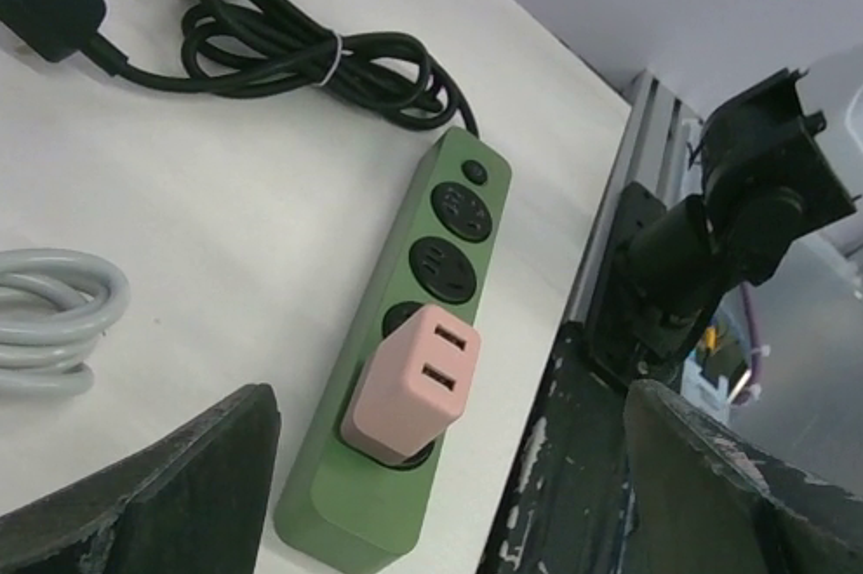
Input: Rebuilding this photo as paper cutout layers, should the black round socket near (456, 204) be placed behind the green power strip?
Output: Yes.
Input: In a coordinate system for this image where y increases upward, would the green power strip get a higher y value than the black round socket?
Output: No.
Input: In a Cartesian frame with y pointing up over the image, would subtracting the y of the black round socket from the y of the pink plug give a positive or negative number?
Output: Negative.
